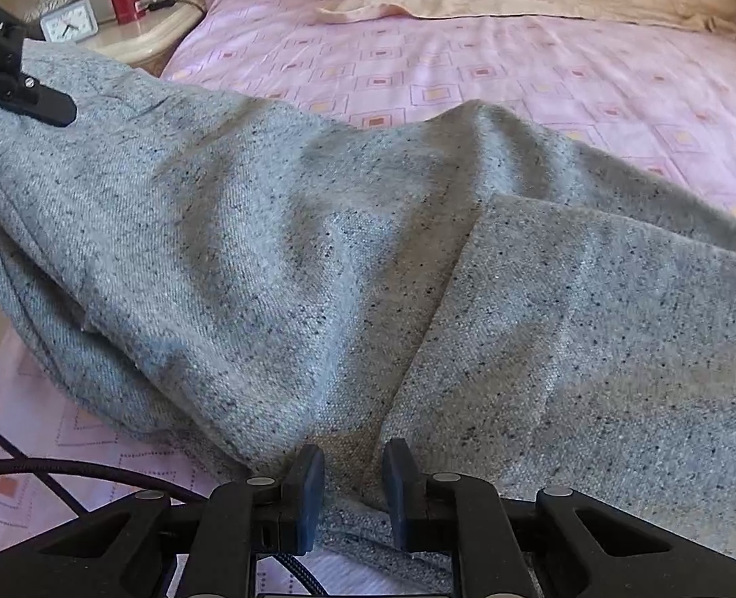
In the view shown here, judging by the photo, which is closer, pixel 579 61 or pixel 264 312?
pixel 264 312

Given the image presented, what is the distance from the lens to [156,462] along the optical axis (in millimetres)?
180

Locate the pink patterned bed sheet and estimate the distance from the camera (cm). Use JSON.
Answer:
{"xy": [530, 65], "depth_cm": 41.2}

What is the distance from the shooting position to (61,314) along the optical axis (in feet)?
0.583

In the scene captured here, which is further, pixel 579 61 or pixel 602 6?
pixel 602 6

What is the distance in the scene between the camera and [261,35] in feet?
1.823

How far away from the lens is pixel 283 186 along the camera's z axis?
22.8cm

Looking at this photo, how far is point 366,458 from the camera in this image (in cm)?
14.5

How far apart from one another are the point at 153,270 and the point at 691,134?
0.368 m

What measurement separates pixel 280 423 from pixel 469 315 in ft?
0.256

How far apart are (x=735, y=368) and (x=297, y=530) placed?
172 mm

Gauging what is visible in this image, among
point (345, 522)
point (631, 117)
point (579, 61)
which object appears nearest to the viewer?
point (345, 522)

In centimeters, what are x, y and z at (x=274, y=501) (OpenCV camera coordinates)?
(-1.8, 3.9, 9.1)

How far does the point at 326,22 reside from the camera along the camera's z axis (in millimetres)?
573

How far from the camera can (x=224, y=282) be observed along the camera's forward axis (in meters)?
0.186

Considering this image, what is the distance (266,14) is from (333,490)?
0.693m

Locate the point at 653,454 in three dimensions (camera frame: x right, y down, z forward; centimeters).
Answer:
(9.5, 4.9, 14.4)

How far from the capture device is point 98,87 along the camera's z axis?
0.723 ft
